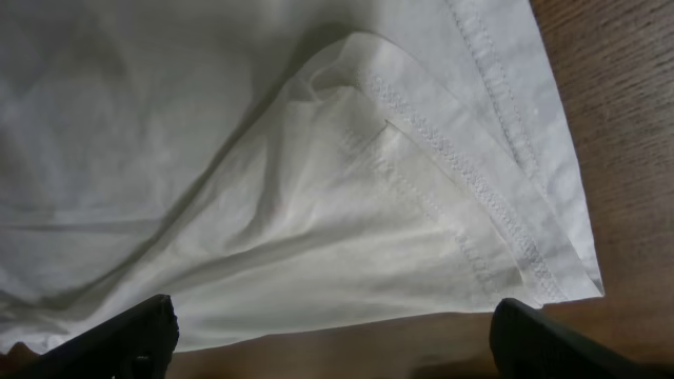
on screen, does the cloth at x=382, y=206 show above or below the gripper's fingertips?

Above.

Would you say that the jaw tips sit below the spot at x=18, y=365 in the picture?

No.

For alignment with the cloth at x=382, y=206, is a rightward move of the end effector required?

Yes.

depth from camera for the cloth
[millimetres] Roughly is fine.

164 millimeters.

